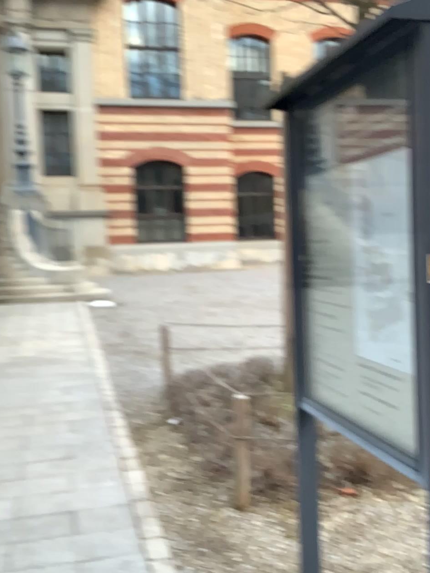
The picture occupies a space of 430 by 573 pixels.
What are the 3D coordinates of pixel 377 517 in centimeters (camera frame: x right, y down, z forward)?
(81, 115, 361)

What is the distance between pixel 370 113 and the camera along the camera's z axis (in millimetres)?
2094

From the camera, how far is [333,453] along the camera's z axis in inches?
176

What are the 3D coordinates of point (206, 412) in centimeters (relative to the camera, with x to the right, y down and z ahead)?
(-5, 85, 492)

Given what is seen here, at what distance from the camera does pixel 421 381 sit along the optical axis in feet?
6.00

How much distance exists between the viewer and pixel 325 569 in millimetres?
3146

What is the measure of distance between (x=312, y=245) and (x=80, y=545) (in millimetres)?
1893

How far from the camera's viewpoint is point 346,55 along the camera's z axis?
2.15m

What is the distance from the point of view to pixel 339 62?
2197 mm

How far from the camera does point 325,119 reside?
2394mm

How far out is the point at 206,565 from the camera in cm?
323

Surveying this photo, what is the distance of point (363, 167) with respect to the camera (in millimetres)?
2138

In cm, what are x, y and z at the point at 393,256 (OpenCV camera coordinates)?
(48, -8, 196)

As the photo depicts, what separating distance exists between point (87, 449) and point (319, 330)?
264cm

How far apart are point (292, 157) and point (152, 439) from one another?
2.83 metres
